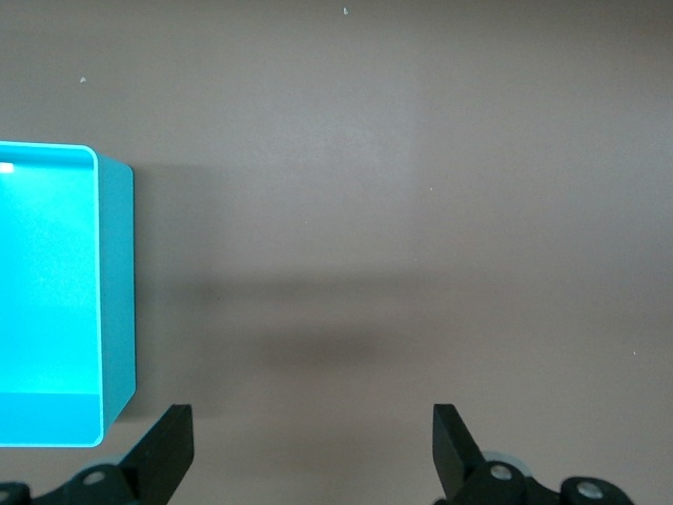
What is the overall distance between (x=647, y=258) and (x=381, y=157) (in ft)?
1.277

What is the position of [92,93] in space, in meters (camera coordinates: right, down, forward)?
(-0.295, -0.195, 0.481)

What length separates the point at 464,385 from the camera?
564 mm

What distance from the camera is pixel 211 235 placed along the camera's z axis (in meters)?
0.515

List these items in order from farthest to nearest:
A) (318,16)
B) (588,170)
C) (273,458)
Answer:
(273,458), (588,170), (318,16)

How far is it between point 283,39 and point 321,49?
0.046 meters

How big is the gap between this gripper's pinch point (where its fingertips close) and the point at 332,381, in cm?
40.3

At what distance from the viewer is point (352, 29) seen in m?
0.486

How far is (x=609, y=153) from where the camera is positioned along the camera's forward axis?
0.524m

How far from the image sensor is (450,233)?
53.0 centimetres

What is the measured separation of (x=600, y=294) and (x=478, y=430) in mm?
254

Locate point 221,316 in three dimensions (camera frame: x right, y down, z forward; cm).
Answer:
(-15.5, 7.7, 53.2)

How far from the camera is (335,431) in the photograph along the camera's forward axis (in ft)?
1.854

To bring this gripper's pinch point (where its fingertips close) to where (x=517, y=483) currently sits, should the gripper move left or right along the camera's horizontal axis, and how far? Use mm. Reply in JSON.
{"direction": "right", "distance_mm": 54}

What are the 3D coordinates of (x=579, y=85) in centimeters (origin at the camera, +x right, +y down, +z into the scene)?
(30.3, -21.6, 50.9)

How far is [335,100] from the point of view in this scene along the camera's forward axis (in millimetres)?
497

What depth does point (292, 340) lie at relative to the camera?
0.542m

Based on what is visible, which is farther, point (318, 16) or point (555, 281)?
point (555, 281)

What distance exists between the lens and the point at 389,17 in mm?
485

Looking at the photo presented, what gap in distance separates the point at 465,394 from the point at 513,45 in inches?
18.02

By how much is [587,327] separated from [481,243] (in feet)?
0.647

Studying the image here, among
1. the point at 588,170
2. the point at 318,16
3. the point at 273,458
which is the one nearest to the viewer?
the point at 318,16

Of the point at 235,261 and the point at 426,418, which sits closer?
the point at 235,261

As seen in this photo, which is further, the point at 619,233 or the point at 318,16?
the point at 619,233

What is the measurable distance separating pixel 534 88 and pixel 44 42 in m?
0.590

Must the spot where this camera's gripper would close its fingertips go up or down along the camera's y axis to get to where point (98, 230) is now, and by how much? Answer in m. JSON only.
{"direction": "up", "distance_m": 0.089}

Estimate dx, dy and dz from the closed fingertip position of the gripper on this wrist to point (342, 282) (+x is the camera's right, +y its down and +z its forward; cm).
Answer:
(1.4, -2.9, 36.8)
